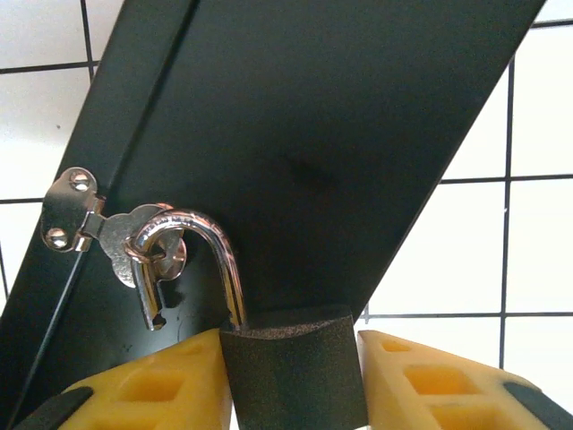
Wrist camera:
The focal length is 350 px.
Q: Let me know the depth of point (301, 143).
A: About 94 millimeters.
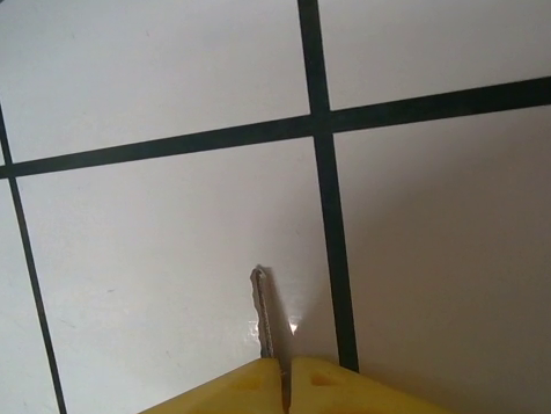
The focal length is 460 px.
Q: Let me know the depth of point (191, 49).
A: About 93 millimeters.
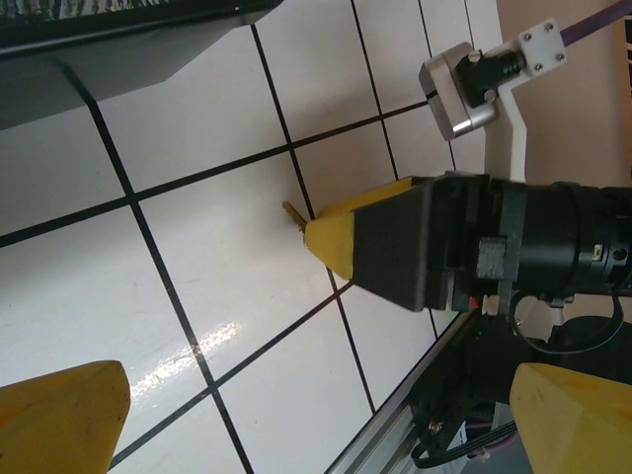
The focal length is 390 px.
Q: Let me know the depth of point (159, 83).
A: About 181 millimeters.
